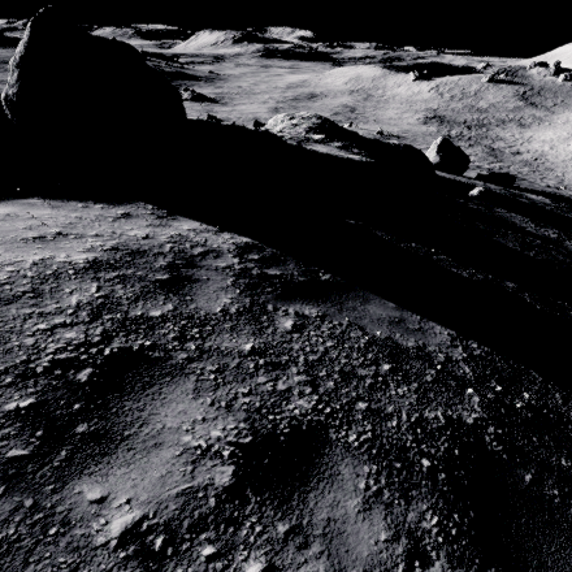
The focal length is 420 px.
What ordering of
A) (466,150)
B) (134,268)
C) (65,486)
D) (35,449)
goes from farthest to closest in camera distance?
(466,150) → (134,268) → (35,449) → (65,486)

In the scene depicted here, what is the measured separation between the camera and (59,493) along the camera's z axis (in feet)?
5.42

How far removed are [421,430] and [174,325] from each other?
1835 millimetres

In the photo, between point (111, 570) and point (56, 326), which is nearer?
point (111, 570)

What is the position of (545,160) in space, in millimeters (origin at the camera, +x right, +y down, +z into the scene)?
(37354, -17974, 60417)

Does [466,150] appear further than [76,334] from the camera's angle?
Yes

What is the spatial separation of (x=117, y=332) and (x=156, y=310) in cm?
43

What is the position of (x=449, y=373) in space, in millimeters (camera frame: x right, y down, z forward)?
(1378, 749, 3508)

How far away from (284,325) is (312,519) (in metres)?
1.77

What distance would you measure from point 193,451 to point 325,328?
1845 millimetres

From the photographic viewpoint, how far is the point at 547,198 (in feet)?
97.1

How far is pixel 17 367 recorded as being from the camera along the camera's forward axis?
2.23 meters

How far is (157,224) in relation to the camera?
5.27m

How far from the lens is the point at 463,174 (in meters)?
36.0

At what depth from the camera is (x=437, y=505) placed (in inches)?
83.6

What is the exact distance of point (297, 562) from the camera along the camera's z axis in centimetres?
165

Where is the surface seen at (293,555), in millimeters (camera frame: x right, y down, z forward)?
(28, 1099, 1668)

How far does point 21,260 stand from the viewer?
132 inches

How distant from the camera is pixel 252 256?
15.8 ft

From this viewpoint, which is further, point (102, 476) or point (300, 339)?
point (300, 339)

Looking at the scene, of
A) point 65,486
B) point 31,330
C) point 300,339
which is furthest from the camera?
point 300,339

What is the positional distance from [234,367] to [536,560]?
190 cm

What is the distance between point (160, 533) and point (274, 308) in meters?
2.27
